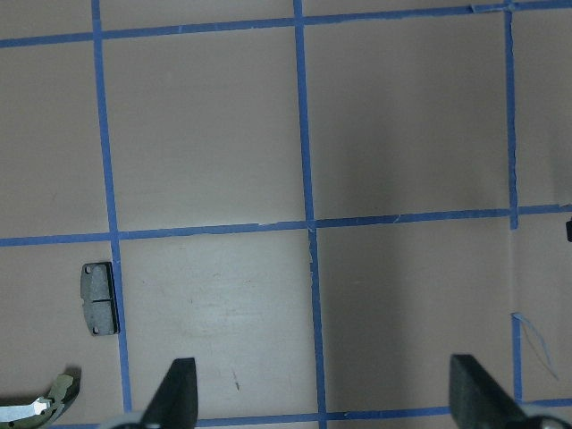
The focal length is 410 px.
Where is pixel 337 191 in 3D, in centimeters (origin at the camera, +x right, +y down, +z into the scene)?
(5.9, -2.9, 49.8)

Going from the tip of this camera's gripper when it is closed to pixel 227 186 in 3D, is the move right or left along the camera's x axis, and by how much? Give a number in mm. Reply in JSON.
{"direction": "left", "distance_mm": 86}

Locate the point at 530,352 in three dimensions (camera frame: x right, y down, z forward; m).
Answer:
(0.296, 0.167, 0.505)

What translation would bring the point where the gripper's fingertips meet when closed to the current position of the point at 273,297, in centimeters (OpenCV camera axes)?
(-3.0, 4.2, 34.7)

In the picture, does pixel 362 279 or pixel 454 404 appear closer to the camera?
pixel 454 404

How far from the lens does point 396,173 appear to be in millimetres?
495

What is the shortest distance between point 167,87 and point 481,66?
1.216 feet

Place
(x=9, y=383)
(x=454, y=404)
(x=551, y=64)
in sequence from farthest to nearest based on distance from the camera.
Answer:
1. (x=9, y=383)
2. (x=551, y=64)
3. (x=454, y=404)

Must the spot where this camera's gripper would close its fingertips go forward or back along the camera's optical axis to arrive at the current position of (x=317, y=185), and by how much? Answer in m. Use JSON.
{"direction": "forward", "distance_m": 0.337}

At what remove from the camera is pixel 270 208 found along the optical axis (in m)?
0.500

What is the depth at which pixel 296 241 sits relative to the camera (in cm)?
50.2

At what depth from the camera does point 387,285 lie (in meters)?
0.504

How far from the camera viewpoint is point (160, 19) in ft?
1.602

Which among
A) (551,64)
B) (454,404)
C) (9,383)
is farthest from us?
(9,383)

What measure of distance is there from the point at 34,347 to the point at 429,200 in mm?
519

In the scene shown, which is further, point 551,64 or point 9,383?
point 9,383

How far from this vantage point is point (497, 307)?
0.503 metres

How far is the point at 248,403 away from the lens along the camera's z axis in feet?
1.691

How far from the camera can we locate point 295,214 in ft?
1.640

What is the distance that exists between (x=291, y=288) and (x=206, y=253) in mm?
112

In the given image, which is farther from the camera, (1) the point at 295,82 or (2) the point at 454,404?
(1) the point at 295,82

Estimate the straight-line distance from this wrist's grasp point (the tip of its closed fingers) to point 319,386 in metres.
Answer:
0.385

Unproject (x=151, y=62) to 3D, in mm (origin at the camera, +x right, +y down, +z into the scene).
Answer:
(-162, -183, 492)

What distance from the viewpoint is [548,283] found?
0.500m

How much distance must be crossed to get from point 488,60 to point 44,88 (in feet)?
1.732

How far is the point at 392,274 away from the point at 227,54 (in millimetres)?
329

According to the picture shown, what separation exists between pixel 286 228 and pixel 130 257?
0.638 feet
